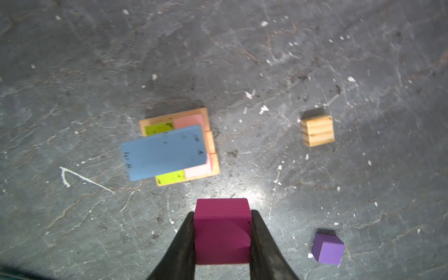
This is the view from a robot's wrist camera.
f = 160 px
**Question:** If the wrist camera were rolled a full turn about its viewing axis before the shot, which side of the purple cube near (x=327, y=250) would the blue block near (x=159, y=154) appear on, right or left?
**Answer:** left

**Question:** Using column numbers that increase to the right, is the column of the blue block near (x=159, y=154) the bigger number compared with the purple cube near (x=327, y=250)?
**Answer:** no

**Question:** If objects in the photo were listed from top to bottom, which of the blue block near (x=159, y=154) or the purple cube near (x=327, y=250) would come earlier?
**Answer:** the blue block

